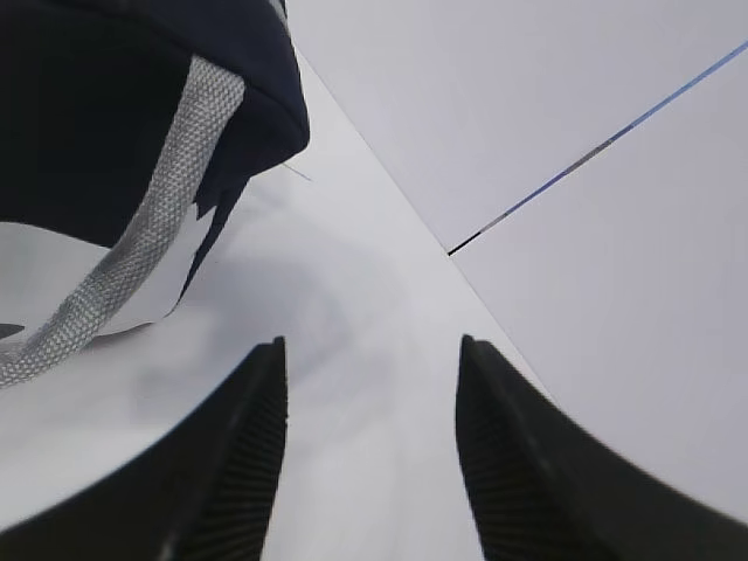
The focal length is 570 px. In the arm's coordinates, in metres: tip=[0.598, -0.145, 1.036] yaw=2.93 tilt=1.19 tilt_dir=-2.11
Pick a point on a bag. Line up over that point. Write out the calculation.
Bag: at (106, 105)
Where the gripper would land: (43, 560)
Gap right in the image ≈ -0.060 m (measured parallel to the ground, though from here the point appears right of the landing spot)
Gap up in the image ≈ 0.100 m
Image right, in the arm's axes = (cos(yaw), sin(yaw)) = (cos(2.93), sin(2.93)) = (-0.978, 0.210)
Image up, in the arm's axes = (-sin(yaw), cos(yaw)) = (-0.210, -0.978)
Move = gap right · image right + gap up · image up = -0.060 · (-0.978, 0.210) + 0.100 · (-0.210, -0.978) = (0.038, -0.110) m
New position = tip + move = (0.598, -0.145) + (0.038, -0.110) = (0.636, -0.255) m
Length of the move = √(0.038² + (-0.110)²) = 0.116 m
Lined up before the move (within 0.02 m)? 0.116 ≥ 0.02, so no
